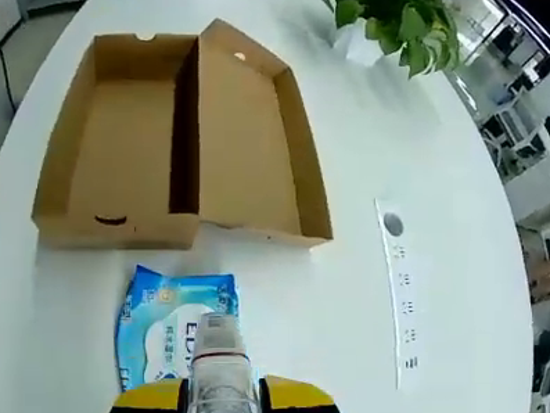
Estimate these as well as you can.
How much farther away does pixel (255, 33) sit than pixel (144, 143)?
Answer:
About 21.5 cm
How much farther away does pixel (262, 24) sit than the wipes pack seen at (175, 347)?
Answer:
About 37.0 cm
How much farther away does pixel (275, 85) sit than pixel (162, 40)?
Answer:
About 11.1 cm
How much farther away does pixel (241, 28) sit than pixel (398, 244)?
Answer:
About 13.7 cm
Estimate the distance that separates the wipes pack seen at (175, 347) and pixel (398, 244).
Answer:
About 35.2 cm
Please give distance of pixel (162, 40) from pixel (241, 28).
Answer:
About 28.1 cm
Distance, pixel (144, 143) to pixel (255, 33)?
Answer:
About 39.3 cm
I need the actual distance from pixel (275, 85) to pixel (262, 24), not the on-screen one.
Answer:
About 27.5 cm
